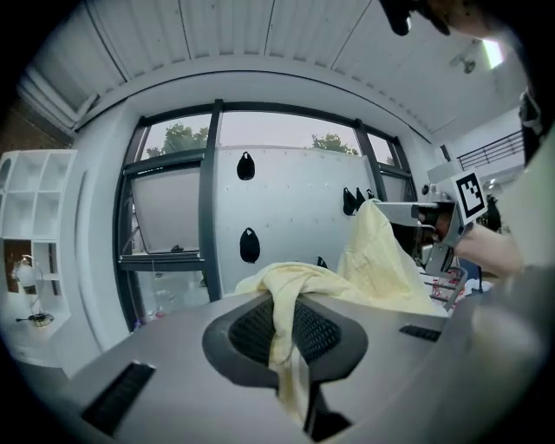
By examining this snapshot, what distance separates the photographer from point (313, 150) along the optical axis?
1.203 metres

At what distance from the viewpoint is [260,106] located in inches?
44.15

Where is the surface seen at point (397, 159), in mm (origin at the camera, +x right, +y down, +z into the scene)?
(1857, -1050, 1585)

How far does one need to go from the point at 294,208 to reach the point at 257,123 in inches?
37.99

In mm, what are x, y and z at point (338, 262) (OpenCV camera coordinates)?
(517, 348, 1128)

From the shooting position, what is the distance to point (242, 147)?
3.467ft

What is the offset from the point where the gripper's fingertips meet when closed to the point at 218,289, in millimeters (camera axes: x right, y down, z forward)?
(-461, 415, 731)

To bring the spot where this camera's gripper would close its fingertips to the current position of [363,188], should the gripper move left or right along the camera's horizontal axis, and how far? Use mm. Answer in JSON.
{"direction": "right", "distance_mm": 887}

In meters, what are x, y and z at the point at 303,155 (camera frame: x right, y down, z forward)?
(0.210, -0.660, 1.173)

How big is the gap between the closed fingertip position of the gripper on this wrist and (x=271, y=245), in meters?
0.922

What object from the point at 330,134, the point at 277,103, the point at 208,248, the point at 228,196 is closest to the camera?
the point at 208,248

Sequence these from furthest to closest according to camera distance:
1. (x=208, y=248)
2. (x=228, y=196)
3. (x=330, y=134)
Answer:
(x=330, y=134) > (x=228, y=196) > (x=208, y=248)

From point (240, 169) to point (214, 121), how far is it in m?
0.543

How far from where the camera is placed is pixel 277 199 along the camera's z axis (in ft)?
3.507

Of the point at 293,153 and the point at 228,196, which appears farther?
the point at 293,153

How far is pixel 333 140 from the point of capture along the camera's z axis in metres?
1.312

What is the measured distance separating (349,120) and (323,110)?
403 millimetres

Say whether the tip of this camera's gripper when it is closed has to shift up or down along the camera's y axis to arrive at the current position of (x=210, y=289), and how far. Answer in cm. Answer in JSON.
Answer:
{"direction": "down", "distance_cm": 40.0}

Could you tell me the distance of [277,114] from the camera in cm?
120.3

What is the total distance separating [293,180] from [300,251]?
2.013 feet

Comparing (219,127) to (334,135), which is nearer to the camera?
(219,127)

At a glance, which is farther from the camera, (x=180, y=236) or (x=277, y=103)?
(x=277, y=103)

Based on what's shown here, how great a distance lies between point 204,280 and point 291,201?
97.0cm

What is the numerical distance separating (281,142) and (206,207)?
0.908m

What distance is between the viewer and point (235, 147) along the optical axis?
3.422ft

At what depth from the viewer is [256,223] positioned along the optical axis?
3.326 feet

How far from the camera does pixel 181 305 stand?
3.038 feet
